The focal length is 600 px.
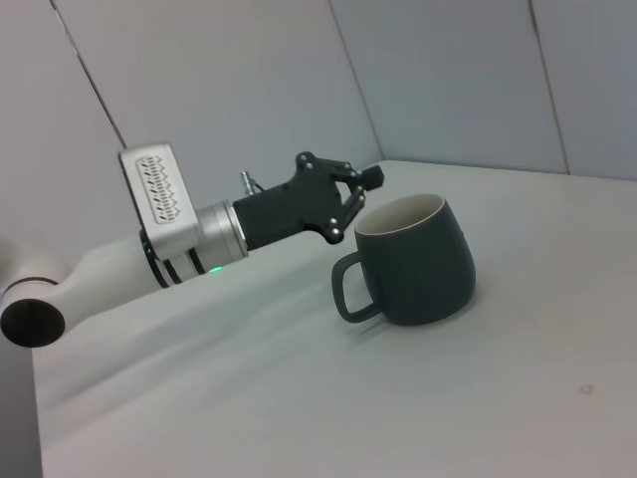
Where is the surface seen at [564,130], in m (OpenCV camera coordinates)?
(0.251, -0.115, 0.637)

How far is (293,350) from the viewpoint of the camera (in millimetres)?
528

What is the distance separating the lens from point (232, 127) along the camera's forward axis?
2.926 feet

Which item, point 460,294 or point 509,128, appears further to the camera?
point 509,128

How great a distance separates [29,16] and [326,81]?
0.412 meters

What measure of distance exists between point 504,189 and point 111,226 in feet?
1.765

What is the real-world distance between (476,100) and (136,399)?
504 mm

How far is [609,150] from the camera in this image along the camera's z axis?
0.601 metres

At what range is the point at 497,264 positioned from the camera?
54.0 cm

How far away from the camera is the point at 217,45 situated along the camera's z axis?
0.857 meters

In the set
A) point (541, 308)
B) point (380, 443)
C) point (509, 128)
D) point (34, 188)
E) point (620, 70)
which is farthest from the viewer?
point (34, 188)

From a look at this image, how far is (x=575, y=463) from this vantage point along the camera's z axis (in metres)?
0.319

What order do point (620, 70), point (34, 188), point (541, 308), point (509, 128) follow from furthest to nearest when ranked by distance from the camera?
point (34, 188) > point (509, 128) > point (620, 70) > point (541, 308)

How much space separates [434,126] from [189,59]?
353 mm

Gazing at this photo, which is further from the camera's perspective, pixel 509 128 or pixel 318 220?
pixel 509 128

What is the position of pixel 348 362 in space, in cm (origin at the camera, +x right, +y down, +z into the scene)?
(1.9, 9.7, 47.8)

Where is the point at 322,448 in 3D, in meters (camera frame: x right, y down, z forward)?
(-0.002, 0.137, 0.398)

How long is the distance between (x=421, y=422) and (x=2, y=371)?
2.178 ft

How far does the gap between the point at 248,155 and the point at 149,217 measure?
0.473m

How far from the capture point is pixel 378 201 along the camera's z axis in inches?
31.92

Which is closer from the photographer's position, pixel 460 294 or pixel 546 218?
pixel 460 294

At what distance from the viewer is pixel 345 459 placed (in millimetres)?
381

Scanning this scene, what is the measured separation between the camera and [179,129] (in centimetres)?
86.3
